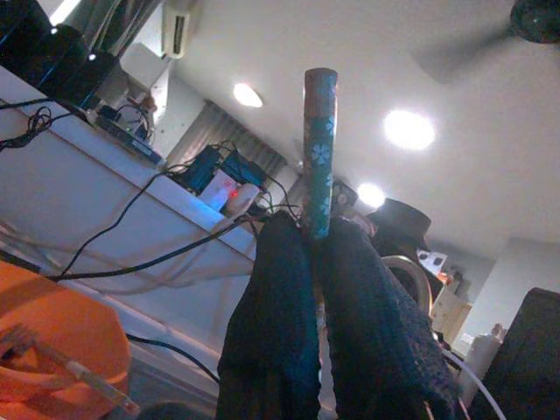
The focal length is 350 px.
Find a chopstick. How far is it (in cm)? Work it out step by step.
Location: (318, 149)
Edge pixels: (317, 240), (320, 68)
Size in pixels = sqrt((320 - 317)^2 + (240 - 68)^2) = 172 px
True size ≈ 4.1 cm
Depth = focal length * true size / size in pixels = 350 * 4.1 / 172 = 8.3 cm
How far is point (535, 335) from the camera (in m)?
0.596
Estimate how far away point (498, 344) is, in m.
0.631
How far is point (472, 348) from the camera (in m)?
0.660
